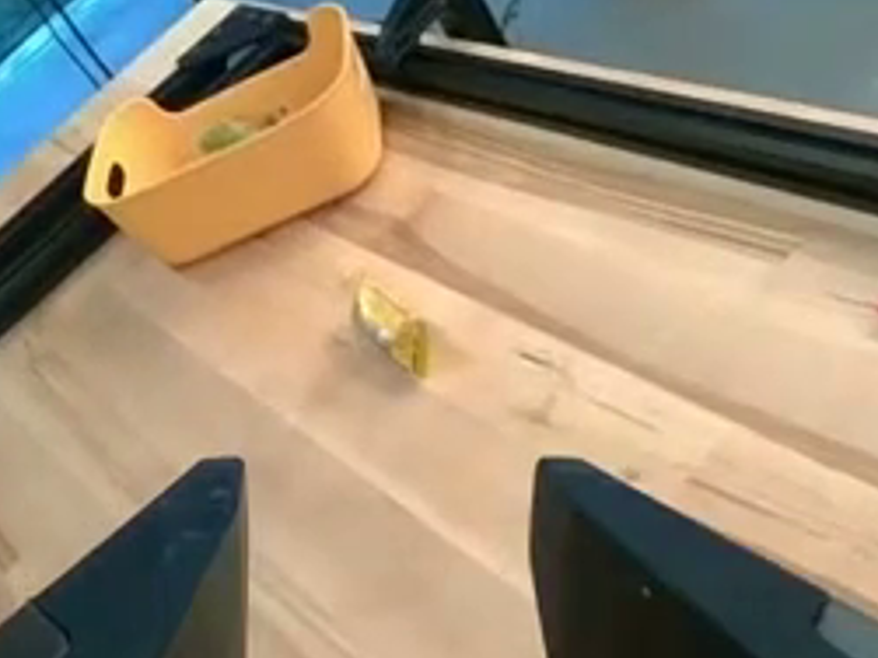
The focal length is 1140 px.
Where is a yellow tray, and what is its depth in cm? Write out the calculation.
Pixel: (187, 197)
Opposite edges: (107, 210), (368, 82)
Size in the image = √((368 − 107)² + (210 − 82)²) = 291 px
Real size ≈ 14.5 cm
Depth = focal length × real size / size in the image = 1140 × 14.5 / 291 = 56.8 cm
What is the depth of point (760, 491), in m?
0.349
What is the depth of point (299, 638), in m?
0.399
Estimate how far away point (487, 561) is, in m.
0.382
